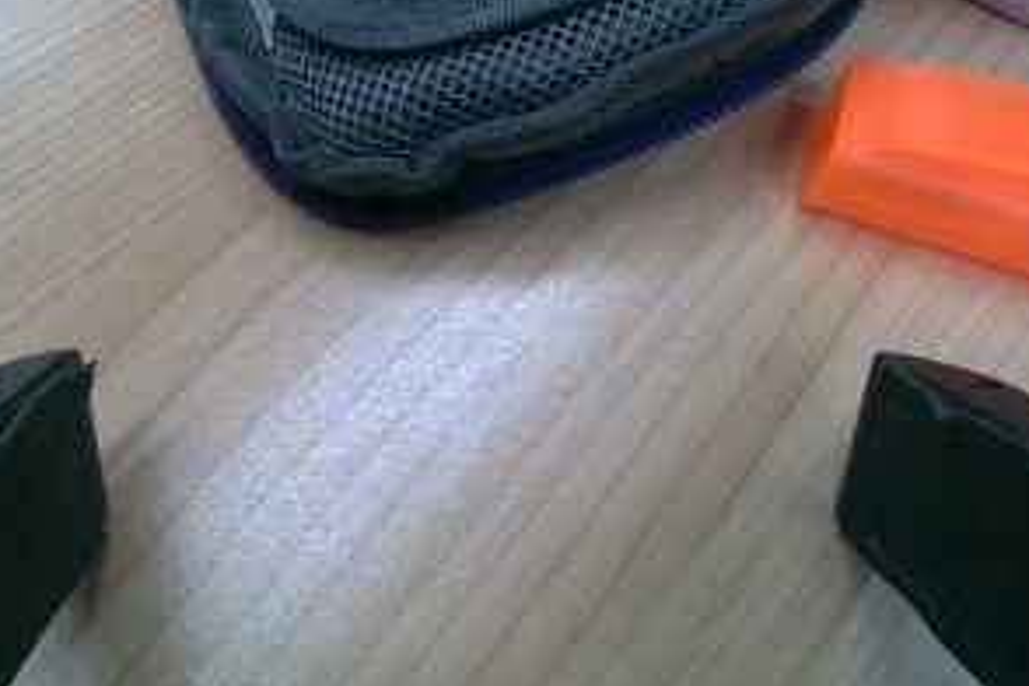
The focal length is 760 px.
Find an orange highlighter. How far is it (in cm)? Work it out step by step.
Location: (995, 173)
Opposite edges: (975, 262), (1027, 84)
Size in the image = √((1027 - 975)² + (262 - 84)²) = 185 px
Real size ≈ 2.5 cm
Depth = focal length · real size / size in the image = 760 · 2.5 / 185 = 10.3 cm
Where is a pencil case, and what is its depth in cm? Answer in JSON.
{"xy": [505, 61], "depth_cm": 10.2}
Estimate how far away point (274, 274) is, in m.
0.110
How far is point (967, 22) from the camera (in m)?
0.131
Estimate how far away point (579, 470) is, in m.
0.099
